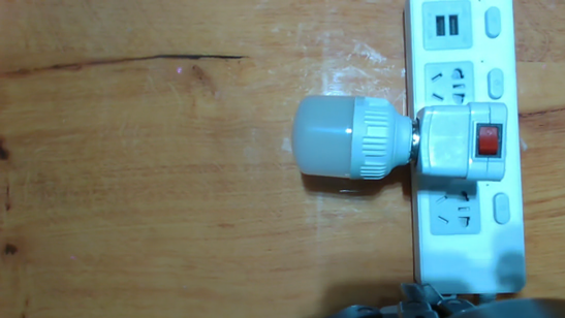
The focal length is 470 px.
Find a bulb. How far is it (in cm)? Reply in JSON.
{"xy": [352, 138], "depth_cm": 25.9}
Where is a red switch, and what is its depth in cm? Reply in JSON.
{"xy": [488, 135], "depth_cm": 25.0}
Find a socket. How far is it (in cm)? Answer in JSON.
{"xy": [448, 76], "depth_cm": 31.7}
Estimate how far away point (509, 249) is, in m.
0.312
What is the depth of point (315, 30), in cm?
35.2
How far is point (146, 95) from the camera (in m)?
0.353
